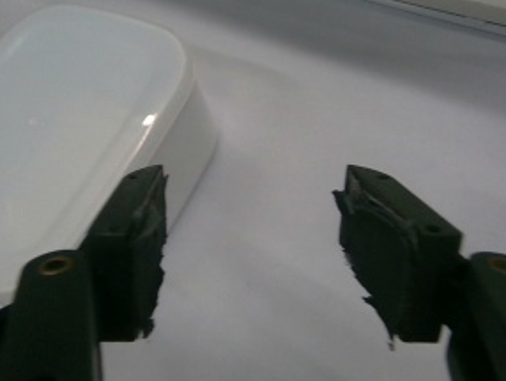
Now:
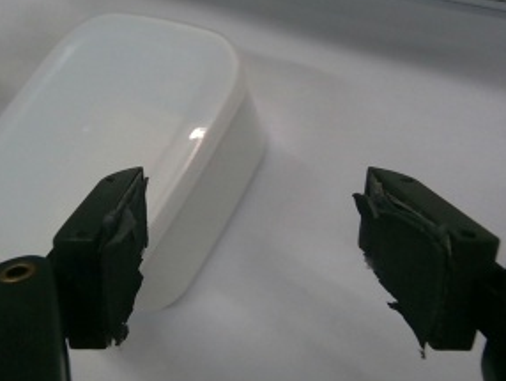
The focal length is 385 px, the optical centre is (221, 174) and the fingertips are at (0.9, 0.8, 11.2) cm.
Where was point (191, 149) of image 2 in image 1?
[136, 144]
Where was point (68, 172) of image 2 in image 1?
[13, 166]
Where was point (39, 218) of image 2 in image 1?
out of view
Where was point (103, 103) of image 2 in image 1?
[51, 95]
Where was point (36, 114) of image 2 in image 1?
out of view
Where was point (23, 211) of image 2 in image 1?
out of view
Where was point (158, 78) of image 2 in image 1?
[107, 71]
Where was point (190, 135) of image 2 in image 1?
[136, 129]
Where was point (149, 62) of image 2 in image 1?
[99, 55]
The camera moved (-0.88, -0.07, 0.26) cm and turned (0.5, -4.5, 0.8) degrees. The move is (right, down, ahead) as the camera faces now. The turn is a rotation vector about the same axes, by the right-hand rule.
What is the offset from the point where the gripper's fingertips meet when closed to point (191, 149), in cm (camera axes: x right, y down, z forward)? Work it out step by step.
Match in image 1: (136, 144)
Lens distortion: small
With the camera's turn undone = (136, 144) rotated by (-0.5, 4.5, -0.8) degrees = (167, 149)
Disparity in x = 167 - 191 = -24 px
Pixels from centre = 167 - 221 = -54 px
Depth = (focal length × move right - pixels from centre × move ahead) / disparity = (385 × (-0.88) - (-54) × 0.26) / (-24) = (-338.8 - (-14.04)) / (-24) = -324.76 / (-24) = 13.5 cm
Right of the camera = (x - centre x) × depth / focal length = (191 - 221) × 13.5 / 385 = -1.1 cm
Down from the camera = (y - centre y) × depth / focal length = (149 - 174) × 13.5 / 385 = -0.9 cm
From the fingertips = (right, down, depth) - fingertips = (-1.1, -0.9, 13.5) - (0.9, 0.8, 11.2) = (-2.0, -1.7, 2.3) cm
Between the fingers? no
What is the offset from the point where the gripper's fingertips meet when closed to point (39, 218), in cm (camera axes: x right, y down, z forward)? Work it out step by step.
Match in image 1: out of view, so can't triangulate
Depth ≈ 15.1 cm
Right of the camera = (x - centre x) × depth / focal length = (39 - 221) × 15.1 / 385 = -7.1 cm
Down from the camera = (y - centre y) × depth / focal length = (218 - 174) × 15.1 / 385 = 1.7 cm
From the fingertips = (right, down, depth) - fingertips = (-7.1, 1.7, 15.1) - (0.9, 0.8, 11.2) = (-8.0, 0.9, 3.9) cm
Between the fingers? no
